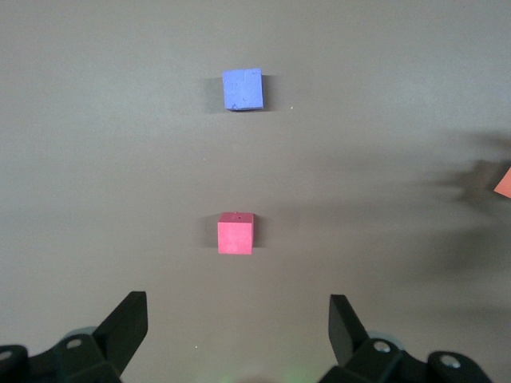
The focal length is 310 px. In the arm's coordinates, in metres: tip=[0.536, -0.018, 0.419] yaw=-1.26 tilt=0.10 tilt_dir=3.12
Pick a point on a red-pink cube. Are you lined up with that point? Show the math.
Red-pink cube: pixel (235, 225)
Where the gripper would land: (259, 187)
Gap right in the picture ≈ -0.042 m
Gap up in the picture ≈ -0.057 m
Picture right, in the arm's axes = (cos(yaw), sin(yaw)) = (cos(-1.26), sin(-1.26)) = (0.306, -0.952)
Picture up, in the arm's axes = (-sin(yaw), cos(yaw)) = (0.952, 0.306)
Move = gap right * picture right + gap up * picture up = -0.042 * (0.306, -0.952) + (-0.057) * (0.952, 0.306) = (-0.067, 0.023) m
Target = tip + move = (0.536, -0.018) + (-0.067, 0.023) = (0.469, 0.005) m
Length of the move = sqrt((-0.067)^2 + 0.023^2) = 0.071 m
Lined up (within 0.02 m)? 0.071 >= 0.02, so no
